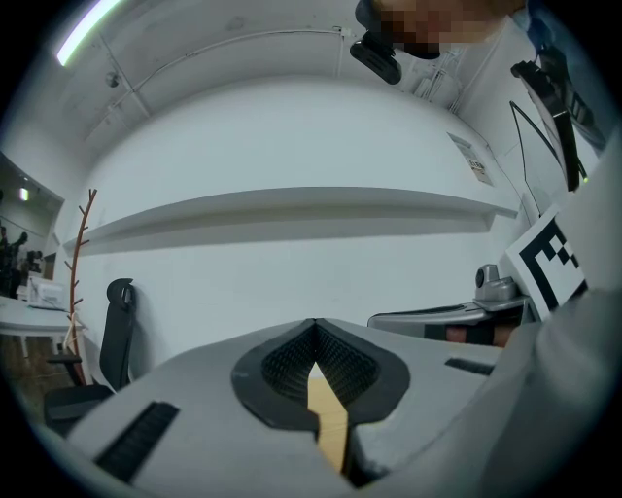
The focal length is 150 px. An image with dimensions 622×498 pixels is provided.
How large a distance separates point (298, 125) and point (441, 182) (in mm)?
833

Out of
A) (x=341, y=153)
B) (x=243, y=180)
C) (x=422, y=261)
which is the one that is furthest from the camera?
(x=422, y=261)

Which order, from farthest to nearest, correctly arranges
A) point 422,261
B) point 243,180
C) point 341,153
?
point 422,261
point 341,153
point 243,180

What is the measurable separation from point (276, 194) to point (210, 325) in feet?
2.112

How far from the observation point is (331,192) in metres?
0.577

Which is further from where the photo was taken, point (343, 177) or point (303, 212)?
point (303, 212)

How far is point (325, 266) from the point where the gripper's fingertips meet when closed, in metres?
0.521

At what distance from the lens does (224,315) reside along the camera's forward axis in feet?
1.798

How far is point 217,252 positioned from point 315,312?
52.4 cm

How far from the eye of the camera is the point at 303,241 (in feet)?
2.147

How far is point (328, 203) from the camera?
0.673 meters

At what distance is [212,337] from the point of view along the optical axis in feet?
1.697

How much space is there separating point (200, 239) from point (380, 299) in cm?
90.5

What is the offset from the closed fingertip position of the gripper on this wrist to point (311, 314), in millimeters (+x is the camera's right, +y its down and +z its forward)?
(-10, 223, 460)

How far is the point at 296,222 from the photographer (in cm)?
67.8

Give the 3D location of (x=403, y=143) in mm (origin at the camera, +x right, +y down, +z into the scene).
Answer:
(535, -608, 668)

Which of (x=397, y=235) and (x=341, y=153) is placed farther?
(x=397, y=235)

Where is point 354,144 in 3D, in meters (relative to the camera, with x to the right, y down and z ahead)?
(0.208, -0.509, 0.624)

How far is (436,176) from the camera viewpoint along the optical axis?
61.4 cm

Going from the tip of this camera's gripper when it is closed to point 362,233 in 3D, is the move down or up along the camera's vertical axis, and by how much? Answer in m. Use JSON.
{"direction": "up", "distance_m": 0.118}

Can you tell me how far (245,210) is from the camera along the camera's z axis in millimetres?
662

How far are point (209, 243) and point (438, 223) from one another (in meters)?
1.281

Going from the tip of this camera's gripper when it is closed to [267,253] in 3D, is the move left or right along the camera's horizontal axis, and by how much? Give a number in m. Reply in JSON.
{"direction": "left", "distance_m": 0.204}

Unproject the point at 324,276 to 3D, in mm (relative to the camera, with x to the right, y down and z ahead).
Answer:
(51, 126, 616)

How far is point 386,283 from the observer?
61.8 centimetres

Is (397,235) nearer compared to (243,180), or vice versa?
(243,180)

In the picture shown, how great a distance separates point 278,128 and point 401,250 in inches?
35.21
